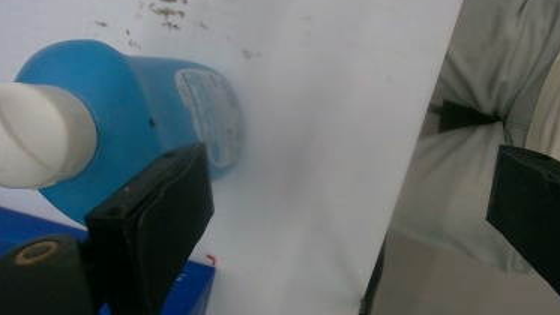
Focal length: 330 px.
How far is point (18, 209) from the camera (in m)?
0.290
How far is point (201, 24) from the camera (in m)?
0.274
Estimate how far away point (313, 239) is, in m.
0.295
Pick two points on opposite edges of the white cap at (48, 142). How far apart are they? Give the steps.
Real size ≈ 3.1 cm
Endpoints: (48, 86), (48, 185)
Size in pixels = 185 - 86 = 99 px
